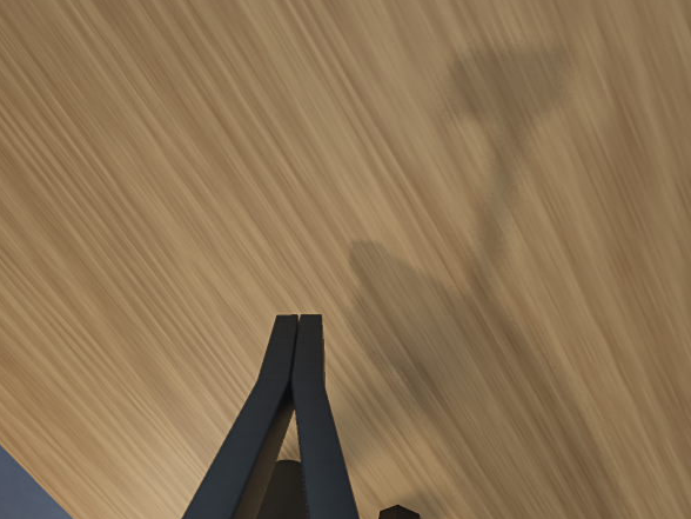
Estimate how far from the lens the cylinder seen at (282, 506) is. 27.9 cm
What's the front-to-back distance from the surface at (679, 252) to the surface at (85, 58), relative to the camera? 3.4 cm
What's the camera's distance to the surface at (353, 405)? 27.9 cm
